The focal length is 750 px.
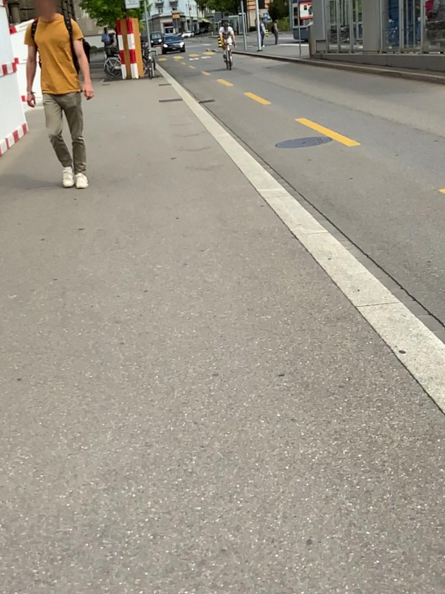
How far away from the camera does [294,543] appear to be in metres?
2.15

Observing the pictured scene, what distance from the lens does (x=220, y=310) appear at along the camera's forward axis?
12.9ft

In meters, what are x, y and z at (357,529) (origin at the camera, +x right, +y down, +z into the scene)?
(0.39, 0.68, 2.20)

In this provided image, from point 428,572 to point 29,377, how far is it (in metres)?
1.94

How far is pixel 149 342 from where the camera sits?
360cm

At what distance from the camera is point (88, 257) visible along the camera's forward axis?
195 inches

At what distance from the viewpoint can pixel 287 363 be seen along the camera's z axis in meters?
3.29

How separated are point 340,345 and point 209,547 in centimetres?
148

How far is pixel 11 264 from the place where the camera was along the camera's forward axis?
4.88m

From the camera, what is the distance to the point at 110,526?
228cm

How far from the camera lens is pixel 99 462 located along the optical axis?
8.60ft

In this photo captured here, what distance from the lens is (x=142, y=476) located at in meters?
2.52

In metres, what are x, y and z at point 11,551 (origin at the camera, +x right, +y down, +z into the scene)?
(-0.61, 0.74, 2.19)

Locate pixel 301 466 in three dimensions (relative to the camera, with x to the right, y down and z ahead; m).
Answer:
(0.26, 0.57, 2.53)
